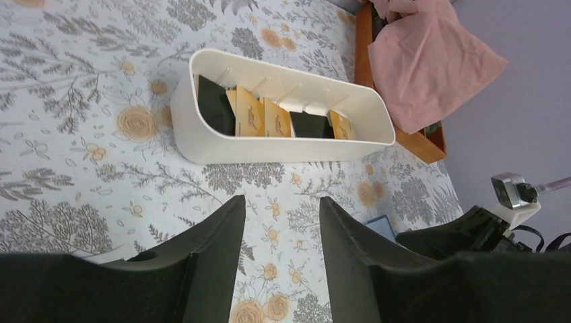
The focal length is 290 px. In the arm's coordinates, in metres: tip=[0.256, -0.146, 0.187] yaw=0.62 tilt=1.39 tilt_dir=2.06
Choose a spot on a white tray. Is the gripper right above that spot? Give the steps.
White tray: pixel (302, 91)
Spot straight below the gripper: (174, 253)
Error right in the image ~ 0.130 m
Error up in the image ~ 0.237 m
Image right, in the arm's axes = (cos(yaw), sin(yaw)) = (cos(0.62), sin(0.62)) = (0.814, 0.581)
Image up, in the arm's axes = (-sin(yaw), cos(yaw)) = (-0.581, 0.814)
Move = error right * image right + error up * image up = 0.130 * (0.814, 0.581) + 0.237 * (-0.581, 0.814) = (-0.032, 0.268) m
Target = tip + move = (0.256, -0.146) + (-0.032, 0.268) = (0.224, 0.122) m
Distance to move = sqrt((-0.032)**2 + 0.268**2) = 0.270 m
Lined up (within 0.02 m)? 0.270 >= 0.02, so no
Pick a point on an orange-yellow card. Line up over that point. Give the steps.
Orange-yellow card: pixel (276, 116)
Spot straight below the gripper: (174, 253)
Error right in the image ~ 0.106 m
Error up in the image ~ 0.202 m
Image right, in the arm's axes = (cos(yaw), sin(yaw)) = (cos(0.62), sin(0.62)) = (0.814, 0.581)
Image up, in the arm's axes = (-sin(yaw), cos(yaw)) = (-0.581, 0.814)
Move = error right * image right + error up * image up = 0.106 * (0.814, 0.581) + 0.202 * (-0.581, 0.814) = (-0.031, 0.226) m
Target = tip + move = (0.256, -0.146) + (-0.031, 0.226) = (0.225, 0.080) m
Distance to move = sqrt((-0.031)**2 + 0.226**2) = 0.228 m
Already lined up (within 0.02 m)? 0.228 >= 0.02, so no
